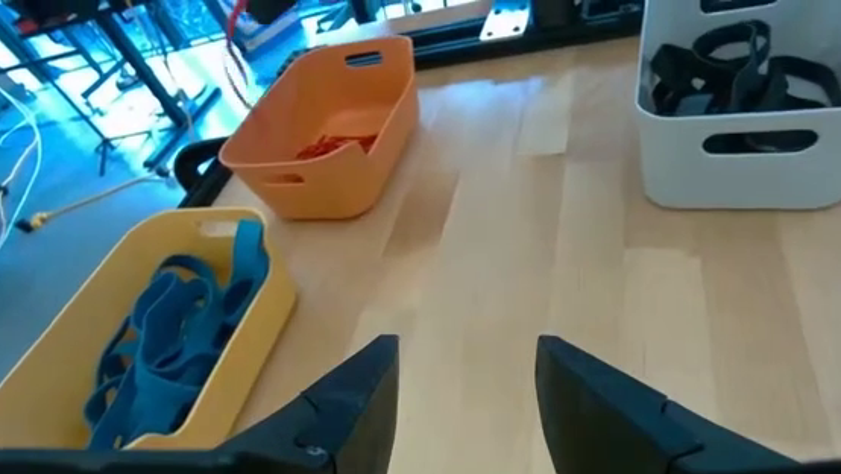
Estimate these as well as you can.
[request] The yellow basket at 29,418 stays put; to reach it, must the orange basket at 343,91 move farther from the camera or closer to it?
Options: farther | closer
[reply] closer
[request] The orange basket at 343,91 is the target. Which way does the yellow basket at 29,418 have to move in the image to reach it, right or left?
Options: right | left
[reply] right
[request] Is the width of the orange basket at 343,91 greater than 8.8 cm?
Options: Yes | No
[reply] Yes
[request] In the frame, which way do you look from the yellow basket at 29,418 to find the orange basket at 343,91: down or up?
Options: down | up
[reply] up
